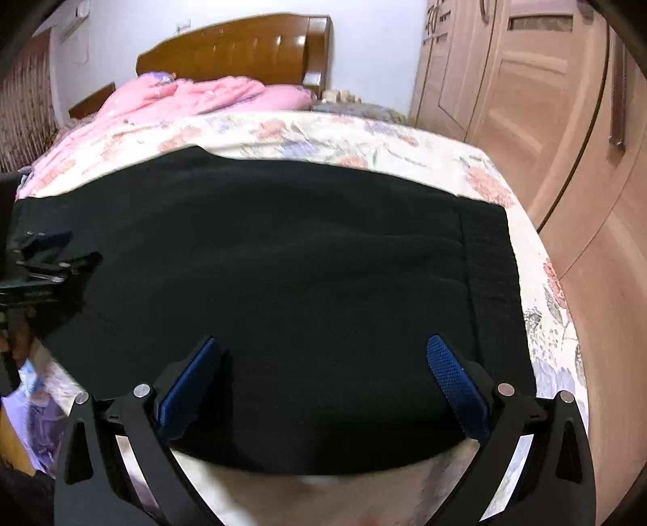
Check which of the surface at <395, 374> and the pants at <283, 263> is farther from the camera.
The pants at <283, 263>.
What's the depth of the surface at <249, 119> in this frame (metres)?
Around 0.410 metres.
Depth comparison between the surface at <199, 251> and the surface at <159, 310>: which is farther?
The surface at <199, 251>.
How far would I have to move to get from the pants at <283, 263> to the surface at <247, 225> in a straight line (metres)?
Around 0.051 metres.
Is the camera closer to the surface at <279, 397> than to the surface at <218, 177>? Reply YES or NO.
YES.
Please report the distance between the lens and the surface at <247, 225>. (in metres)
Around 0.183 metres.
